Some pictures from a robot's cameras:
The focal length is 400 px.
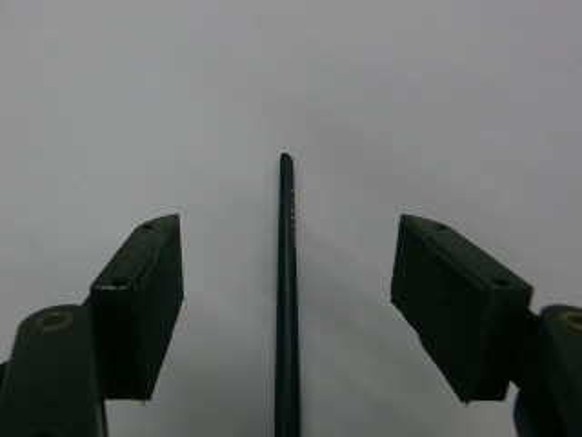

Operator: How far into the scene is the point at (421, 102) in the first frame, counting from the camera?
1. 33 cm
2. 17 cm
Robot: 2. 17 cm
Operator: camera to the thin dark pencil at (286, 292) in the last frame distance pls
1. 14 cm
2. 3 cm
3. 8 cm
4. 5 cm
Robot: 1. 14 cm
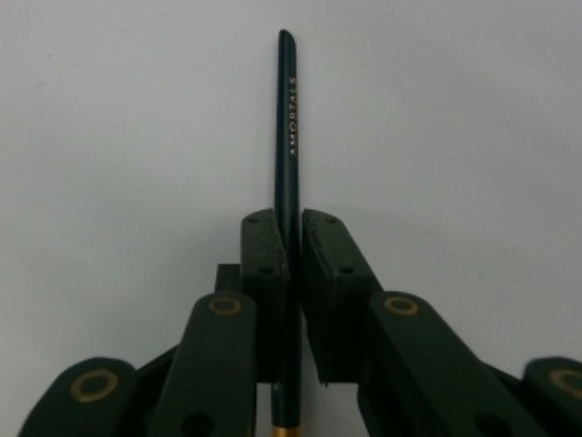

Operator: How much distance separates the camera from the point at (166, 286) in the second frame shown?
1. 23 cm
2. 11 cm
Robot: 2. 11 cm
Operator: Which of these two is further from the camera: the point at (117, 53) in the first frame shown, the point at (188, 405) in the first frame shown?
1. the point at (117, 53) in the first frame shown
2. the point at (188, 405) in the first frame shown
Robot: 1. the point at (117, 53) in the first frame shown
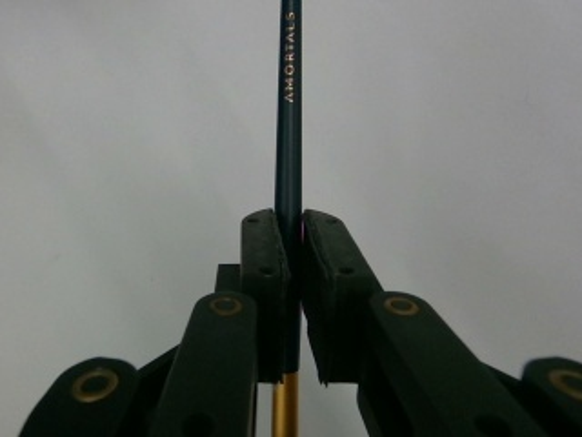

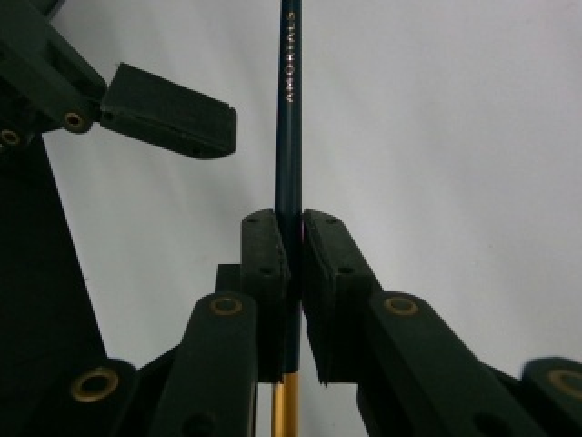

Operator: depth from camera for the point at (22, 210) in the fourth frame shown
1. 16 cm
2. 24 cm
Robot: 2. 24 cm
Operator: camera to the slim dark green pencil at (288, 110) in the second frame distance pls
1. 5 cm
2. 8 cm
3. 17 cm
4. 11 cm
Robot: 4. 11 cm
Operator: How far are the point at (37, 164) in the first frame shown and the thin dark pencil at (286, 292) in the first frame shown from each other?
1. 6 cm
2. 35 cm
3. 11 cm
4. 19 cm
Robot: 3. 11 cm
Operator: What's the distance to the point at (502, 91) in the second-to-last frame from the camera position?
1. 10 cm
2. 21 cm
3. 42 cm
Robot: 2. 21 cm
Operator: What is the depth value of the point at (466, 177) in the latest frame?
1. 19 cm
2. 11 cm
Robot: 1. 19 cm
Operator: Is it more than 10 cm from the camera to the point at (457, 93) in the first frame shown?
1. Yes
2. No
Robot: 1. Yes
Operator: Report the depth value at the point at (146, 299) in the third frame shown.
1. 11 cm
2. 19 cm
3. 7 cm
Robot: 2. 19 cm
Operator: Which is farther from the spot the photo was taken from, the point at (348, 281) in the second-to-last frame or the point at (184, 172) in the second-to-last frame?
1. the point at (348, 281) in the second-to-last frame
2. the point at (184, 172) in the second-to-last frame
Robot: 2. the point at (184, 172) in the second-to-last frame
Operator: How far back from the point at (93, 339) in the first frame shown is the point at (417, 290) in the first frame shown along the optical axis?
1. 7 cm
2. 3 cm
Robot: 2. 3 cm
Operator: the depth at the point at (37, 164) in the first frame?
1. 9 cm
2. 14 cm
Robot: 2. 14 cm
